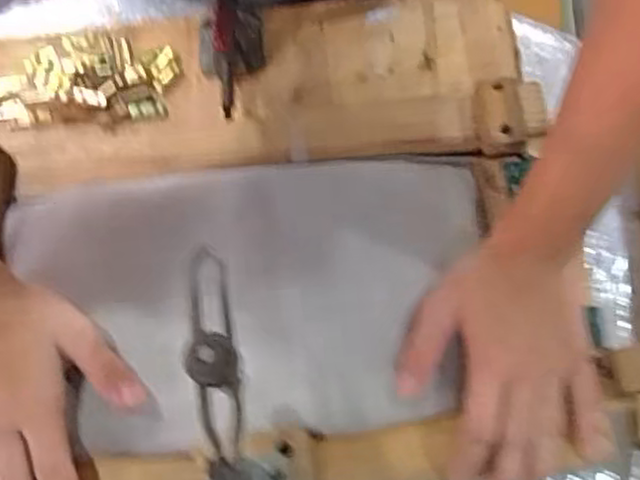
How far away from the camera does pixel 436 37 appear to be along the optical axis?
62.4 cm

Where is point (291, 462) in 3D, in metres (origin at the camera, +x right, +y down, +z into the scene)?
(-0.017, 0.133, 0.414)

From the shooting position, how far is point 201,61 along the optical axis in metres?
0.617

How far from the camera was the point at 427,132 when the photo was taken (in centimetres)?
54.8

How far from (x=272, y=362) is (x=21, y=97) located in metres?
0.346

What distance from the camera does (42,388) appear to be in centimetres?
46.2

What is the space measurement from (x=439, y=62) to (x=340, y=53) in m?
0.090

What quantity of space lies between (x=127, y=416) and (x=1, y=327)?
3.90 inches

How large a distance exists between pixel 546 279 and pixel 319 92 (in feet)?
0.898

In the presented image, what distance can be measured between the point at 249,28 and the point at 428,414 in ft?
1.264

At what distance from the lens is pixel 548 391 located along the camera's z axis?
44.8cm

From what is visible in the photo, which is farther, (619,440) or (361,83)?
(361,83)

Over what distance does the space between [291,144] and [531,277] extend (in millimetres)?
220

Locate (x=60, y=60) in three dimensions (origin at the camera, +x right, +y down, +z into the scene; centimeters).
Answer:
(-23.1, -16.0, 62.6)

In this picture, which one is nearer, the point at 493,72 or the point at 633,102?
the point at 633,102

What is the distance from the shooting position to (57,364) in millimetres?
467

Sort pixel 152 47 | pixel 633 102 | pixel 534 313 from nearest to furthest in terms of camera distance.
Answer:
pixel 633 102 → pixel 534 313 → pixel 152 47

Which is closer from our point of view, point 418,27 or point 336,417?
point 336,417

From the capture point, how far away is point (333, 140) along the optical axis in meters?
0.551

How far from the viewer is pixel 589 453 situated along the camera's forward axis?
450mm

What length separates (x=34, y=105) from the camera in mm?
618

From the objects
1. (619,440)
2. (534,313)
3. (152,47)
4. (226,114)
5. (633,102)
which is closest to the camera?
(633,102)

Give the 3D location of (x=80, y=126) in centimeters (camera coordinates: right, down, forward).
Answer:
(-20.5, -9.7, 60.2)
